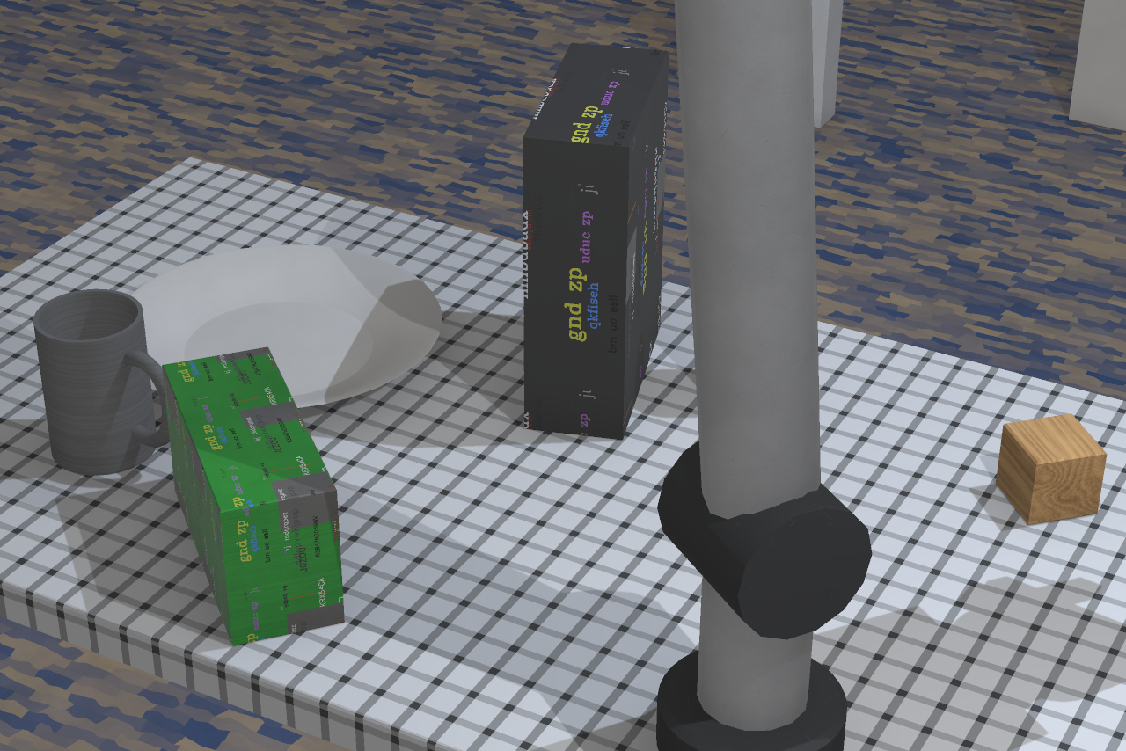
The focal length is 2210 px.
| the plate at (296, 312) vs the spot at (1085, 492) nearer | The spot at (1085, 492). |
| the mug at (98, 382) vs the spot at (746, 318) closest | The spot at (746, 318). |
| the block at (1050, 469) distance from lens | 1.34 metres. |
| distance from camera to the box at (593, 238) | 1.37 metres. |
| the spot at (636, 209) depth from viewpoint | 1.39 metres. |
